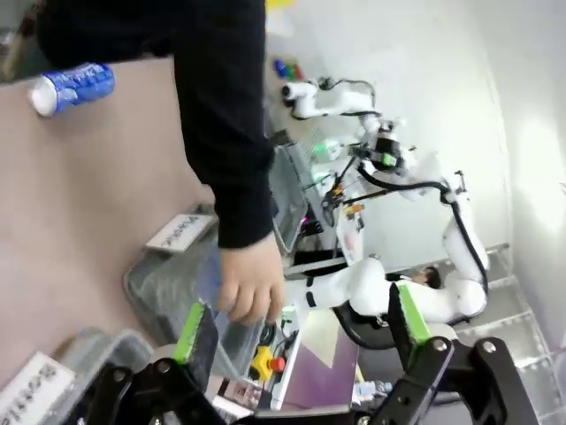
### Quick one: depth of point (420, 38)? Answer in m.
Approximately 2.759 metres

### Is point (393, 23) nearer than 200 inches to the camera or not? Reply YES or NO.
YES

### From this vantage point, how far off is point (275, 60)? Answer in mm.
Approximately 1972 millimetres

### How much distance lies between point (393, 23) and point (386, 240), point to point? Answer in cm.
Approximately 253.1 centimetres

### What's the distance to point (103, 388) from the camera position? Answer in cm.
Approximately 8.2 centimetres

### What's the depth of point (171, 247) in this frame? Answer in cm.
Approximately 45.8 centimetres

